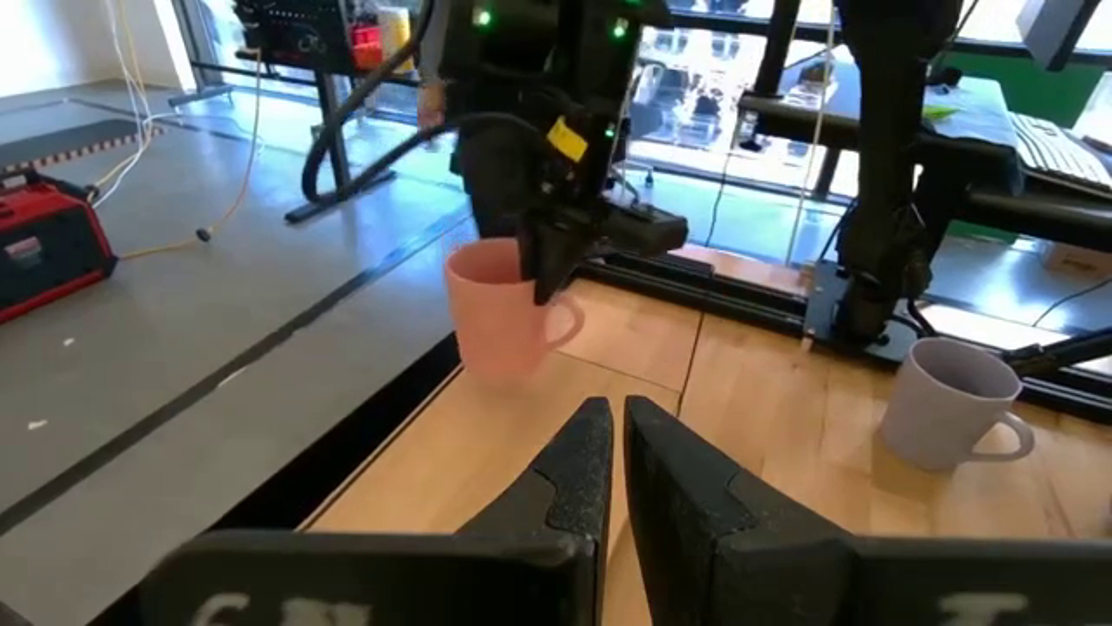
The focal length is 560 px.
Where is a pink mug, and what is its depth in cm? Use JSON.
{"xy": [508, 345], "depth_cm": 47.4}
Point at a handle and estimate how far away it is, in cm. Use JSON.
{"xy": [1013, 423], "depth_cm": 46.7}
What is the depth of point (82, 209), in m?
2.081
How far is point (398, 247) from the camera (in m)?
2.608
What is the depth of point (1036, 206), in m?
0.945
